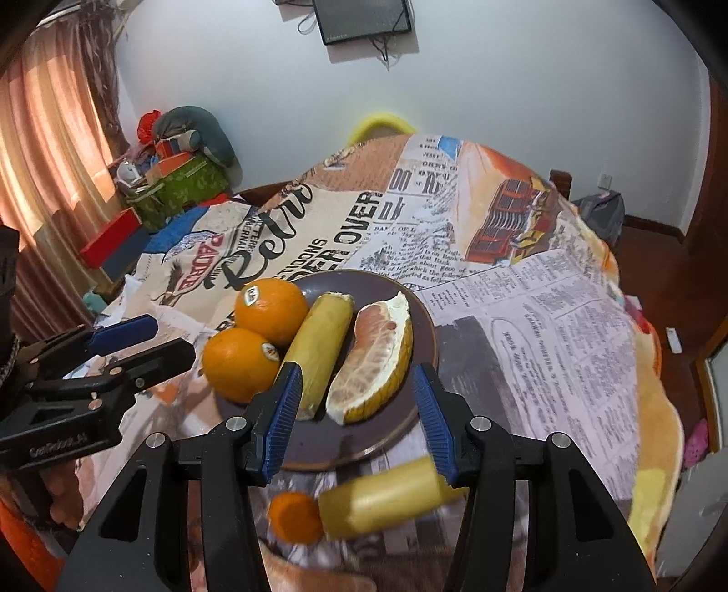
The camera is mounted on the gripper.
printed tablecloth (x, y) = (546, 319)
pixel of the small orange fruit = (295, 516)
depth reading for point (329, 176) = 494 mm
pomelo wedge position in the image = (375, 359)
dark purple plate (x, y) = (422, 319)
point (228, 105) distance from viewpoint = 1178 mm
